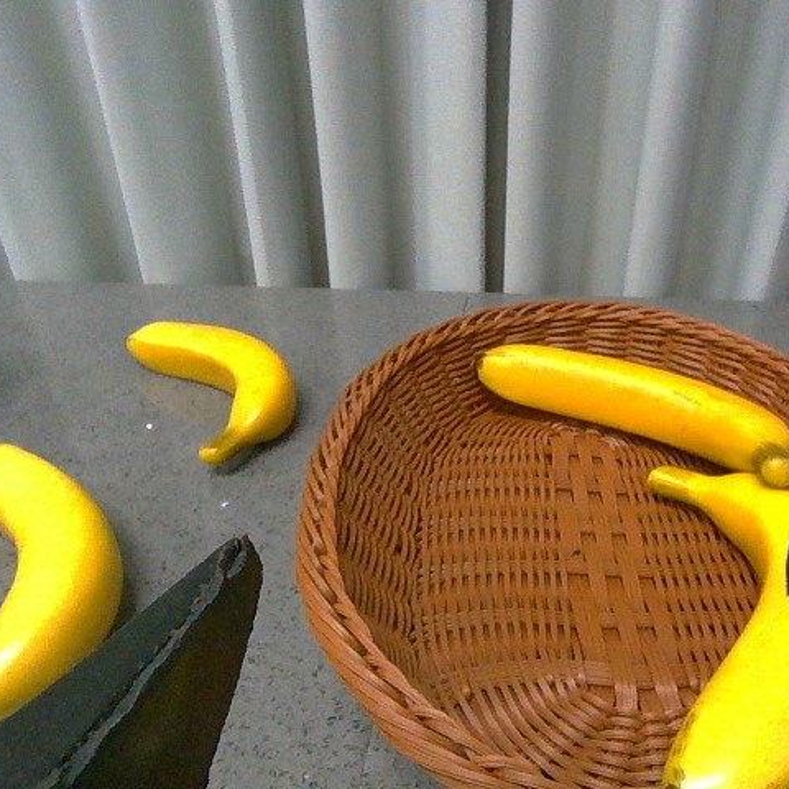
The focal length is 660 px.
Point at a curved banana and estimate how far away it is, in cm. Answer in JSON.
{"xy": [674, 410], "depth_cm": 35.1}
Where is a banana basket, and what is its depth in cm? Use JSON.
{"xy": [525, 615], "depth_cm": 27.6}
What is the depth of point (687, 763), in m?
0.183
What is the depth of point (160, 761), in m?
0.073
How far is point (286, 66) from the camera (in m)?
0.574
